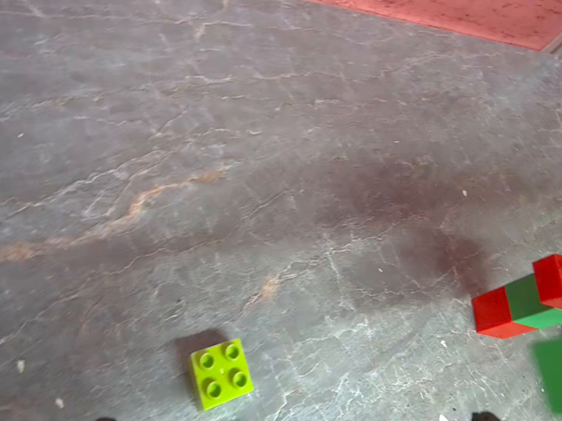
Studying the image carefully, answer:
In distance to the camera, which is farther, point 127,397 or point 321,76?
point 321,76

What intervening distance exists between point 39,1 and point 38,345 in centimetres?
27.9

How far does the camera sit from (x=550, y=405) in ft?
0.52

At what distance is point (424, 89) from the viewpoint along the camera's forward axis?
482mm

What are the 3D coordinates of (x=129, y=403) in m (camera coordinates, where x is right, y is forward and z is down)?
(-0.088, 0.207, 0.107)

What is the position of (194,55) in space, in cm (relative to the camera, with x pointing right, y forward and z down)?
(-8.4, 36.1, -14.1)

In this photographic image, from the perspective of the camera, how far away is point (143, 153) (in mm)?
290

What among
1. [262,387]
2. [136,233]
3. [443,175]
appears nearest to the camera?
[262,387]

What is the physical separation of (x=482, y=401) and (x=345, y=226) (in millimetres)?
181

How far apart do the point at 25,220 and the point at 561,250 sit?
54.5 cm

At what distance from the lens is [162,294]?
0.24m

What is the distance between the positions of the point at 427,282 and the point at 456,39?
44.0cm

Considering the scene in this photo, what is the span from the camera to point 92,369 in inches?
8.26

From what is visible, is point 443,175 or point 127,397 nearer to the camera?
point 127,397

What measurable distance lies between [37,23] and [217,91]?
0.502 feet

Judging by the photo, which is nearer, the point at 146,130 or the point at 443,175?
the point at 146,130

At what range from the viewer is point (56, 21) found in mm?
323

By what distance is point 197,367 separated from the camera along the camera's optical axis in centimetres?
21.1

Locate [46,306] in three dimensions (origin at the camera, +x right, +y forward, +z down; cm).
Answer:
(-14.0, 21.8, 5.5)

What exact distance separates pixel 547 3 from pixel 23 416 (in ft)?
2.88

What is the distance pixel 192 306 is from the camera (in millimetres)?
246

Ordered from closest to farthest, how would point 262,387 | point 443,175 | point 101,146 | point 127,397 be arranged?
point 127,397, point 262,387, point 101,146, point 443,175

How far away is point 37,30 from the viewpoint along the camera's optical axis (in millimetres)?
312
